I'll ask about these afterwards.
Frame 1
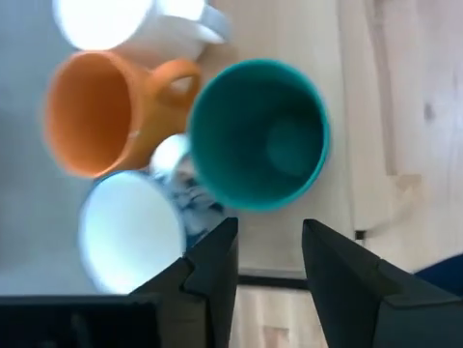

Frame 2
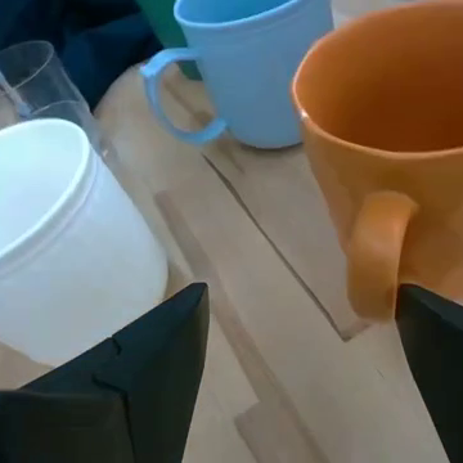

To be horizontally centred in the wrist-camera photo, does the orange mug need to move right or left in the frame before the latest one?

right

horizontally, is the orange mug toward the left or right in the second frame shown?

right

